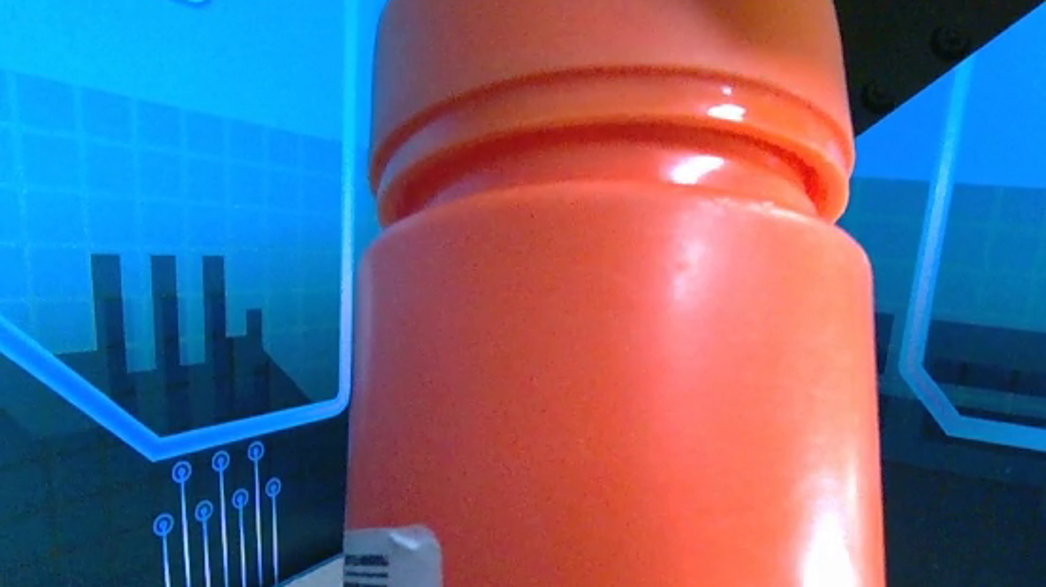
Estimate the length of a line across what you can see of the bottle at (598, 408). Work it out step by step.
Real size ~ 4.4 cm
Edges: (351, 417), (874, 399)
Size in the image = sqrt((874 - 351)**2 + (417 - 399)**2) = 523 px
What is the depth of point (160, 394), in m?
0.562
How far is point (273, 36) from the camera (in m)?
0.606
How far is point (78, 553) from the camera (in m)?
0.521
